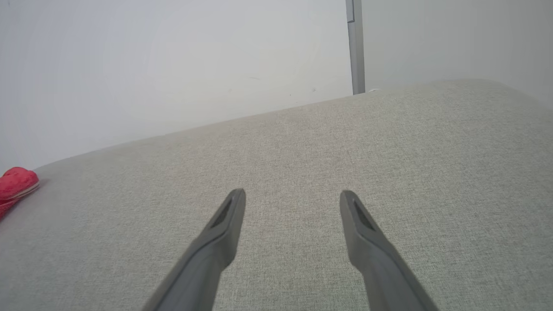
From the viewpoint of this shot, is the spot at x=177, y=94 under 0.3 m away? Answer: No.
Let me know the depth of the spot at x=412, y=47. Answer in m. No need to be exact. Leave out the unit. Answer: 0.57
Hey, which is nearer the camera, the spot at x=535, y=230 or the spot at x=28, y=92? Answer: spot at x=535, y=230
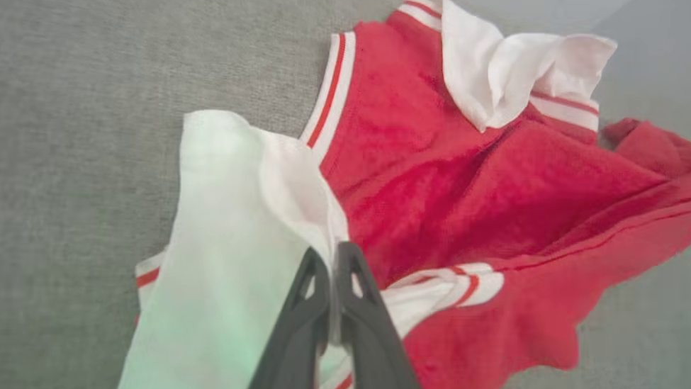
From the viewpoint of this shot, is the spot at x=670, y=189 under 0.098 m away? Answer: No.
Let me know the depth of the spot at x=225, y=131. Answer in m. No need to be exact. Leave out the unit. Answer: 0.16
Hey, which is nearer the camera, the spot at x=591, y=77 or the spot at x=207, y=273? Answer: spot at x=207, y=273
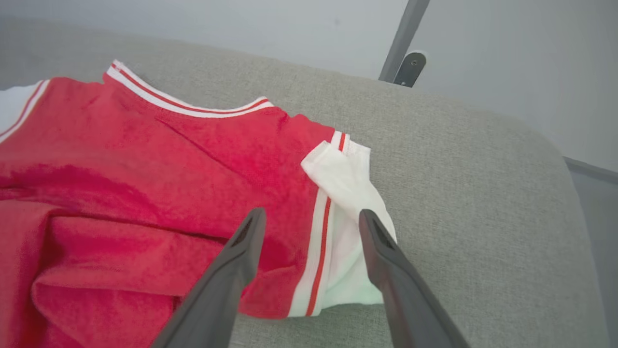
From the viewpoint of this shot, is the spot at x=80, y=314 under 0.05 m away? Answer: No.
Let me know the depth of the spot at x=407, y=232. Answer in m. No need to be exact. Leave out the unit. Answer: 0.20
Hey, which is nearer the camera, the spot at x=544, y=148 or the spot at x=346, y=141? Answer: spot at x=346, y=141
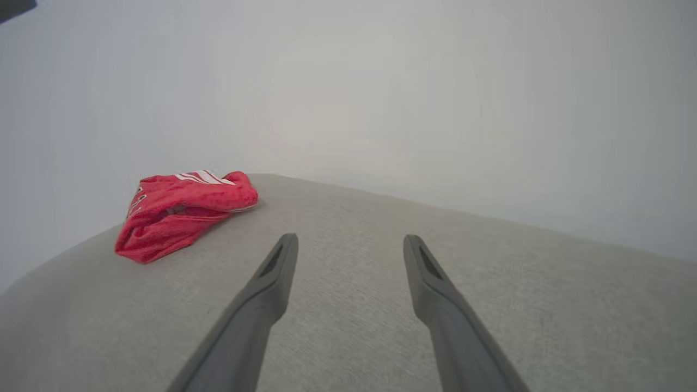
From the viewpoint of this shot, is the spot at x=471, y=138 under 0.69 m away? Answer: Yes.
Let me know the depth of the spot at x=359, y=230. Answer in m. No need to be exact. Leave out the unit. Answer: 0.33
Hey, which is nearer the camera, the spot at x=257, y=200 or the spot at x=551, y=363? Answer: spot at x=551, y=363
